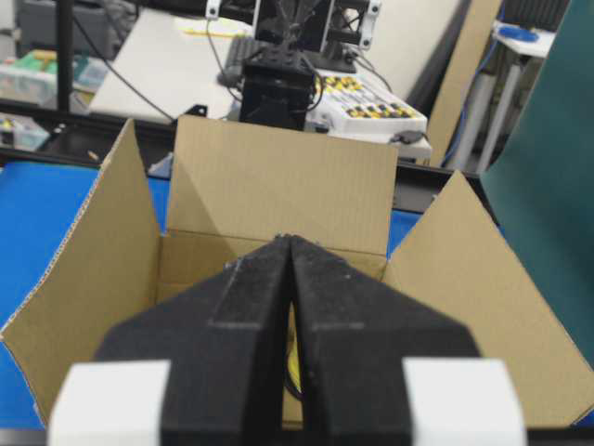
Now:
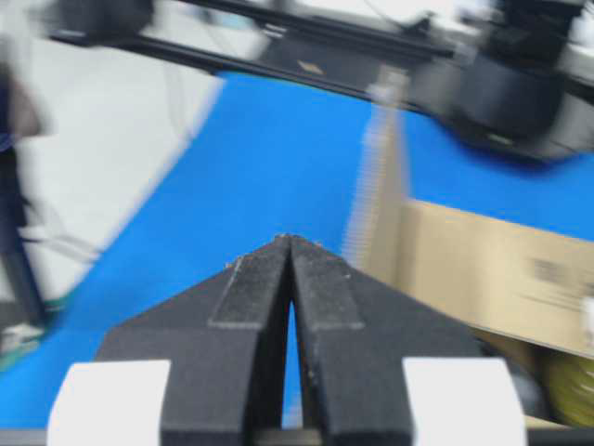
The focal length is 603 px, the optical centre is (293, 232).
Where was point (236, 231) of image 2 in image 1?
[29, 289]
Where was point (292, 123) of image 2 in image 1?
[82, 199]
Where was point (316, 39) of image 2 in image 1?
[103, 133]
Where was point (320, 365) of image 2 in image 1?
on the gripper
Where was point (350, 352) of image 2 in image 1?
on the gripper
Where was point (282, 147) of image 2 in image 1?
[72, 218]
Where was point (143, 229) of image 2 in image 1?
out of view
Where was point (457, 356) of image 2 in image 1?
on the gripper
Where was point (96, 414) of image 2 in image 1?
on the gripper
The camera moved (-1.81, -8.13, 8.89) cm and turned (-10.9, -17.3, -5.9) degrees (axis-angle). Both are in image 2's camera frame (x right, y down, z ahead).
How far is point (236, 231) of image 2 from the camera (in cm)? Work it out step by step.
Match in image 1: (29, 289)
Lens distortion: small
Without the rotation = (29, 289) rotated by (10.9, 17.3, 5.9) degrees = (227, 157)
Disparity in y = 157 - 231 = -74 px
Pixels from centre = 157 - 232 = -75 px
Depth = (focal length * move down - pixels from centre * move ahead) / disparity = (603 * (-8.13) - (-75) * 8.89) / (-74) = (-4902.39 - (-666.75)) / (-74) = -4235.64 / (-74) = 57.2 cm
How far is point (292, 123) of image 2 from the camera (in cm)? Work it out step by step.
Match in image 1: (82, 199)
Lens distortion: small
Without the rotation = (82, 199) rotated by (10.9, 17.3, 5.9) degrees = (279, 74)
Disparity in y = 74 - 123 = -49 px
Pixels from centre = 74 - 232 = -158 px
Depth = (focal length * move down - pixels from centre * move ahead) / disparity = (603 * (-8.13) - (-158) * 8.89) / (-49) = (-4902.39 - (-1404.62)) / (-49) = -3497.77 / (-49) = 71.4 cm
